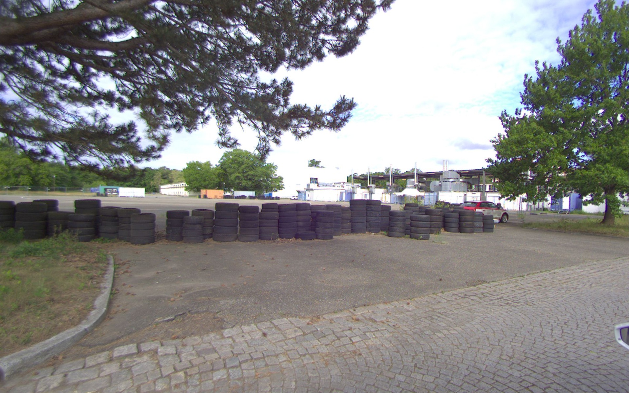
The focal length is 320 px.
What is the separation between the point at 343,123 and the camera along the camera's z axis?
674 cm

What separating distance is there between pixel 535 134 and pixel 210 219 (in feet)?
53.0

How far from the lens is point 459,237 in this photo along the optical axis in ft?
38.6

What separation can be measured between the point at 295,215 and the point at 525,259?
22.6 ft

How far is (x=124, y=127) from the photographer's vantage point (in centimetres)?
1150

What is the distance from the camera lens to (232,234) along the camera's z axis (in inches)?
400

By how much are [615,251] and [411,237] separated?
6.16m

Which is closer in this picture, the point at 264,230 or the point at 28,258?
the point at 28,258

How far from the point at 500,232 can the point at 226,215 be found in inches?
463

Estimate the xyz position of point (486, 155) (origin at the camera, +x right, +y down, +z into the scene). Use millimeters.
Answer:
(10266, -2537, 19579)

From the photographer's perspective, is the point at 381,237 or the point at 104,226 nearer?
the point at 104,226

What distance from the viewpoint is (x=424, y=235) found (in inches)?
444

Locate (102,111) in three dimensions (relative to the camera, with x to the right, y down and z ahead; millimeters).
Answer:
(-6828, -2688, 10282)

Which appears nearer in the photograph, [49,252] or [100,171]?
[49,252]

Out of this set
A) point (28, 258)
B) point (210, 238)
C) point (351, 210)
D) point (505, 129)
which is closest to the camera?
point (28, 258)

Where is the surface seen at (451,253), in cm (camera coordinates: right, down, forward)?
(346, 136, 832)

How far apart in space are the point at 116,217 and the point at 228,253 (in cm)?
435

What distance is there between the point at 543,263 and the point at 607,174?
9226 millimetres

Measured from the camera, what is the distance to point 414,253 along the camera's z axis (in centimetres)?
822

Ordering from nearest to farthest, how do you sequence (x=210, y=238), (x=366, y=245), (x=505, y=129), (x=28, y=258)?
1. (x=28, y=258)
2. (x=366, y=245)
3. (x=210, y=238)
4. (x=505, y=129)

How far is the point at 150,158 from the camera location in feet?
37.0

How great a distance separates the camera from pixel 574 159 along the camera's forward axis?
57.3ft

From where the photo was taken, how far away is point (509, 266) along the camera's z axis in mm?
7123
